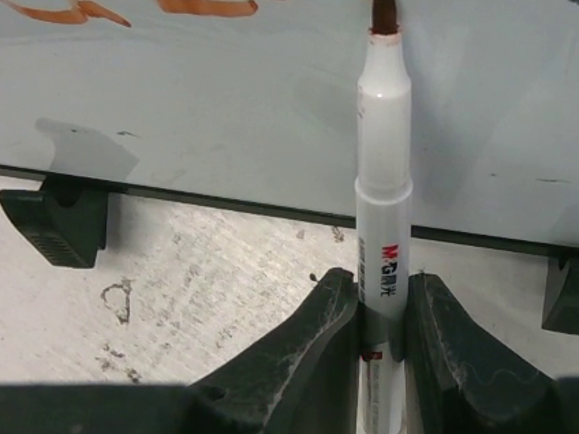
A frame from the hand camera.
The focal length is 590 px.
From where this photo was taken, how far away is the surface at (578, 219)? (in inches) It's 4.6 in away.
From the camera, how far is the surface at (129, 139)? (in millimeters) The camera is 141 mm from the surface at (129, 139).
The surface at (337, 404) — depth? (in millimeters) About 87 mm from the camera.
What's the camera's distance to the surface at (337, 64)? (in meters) 0.094 m or so.
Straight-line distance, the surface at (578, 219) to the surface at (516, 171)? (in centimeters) I'd say 2.2 cm.
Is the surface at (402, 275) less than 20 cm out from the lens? yes
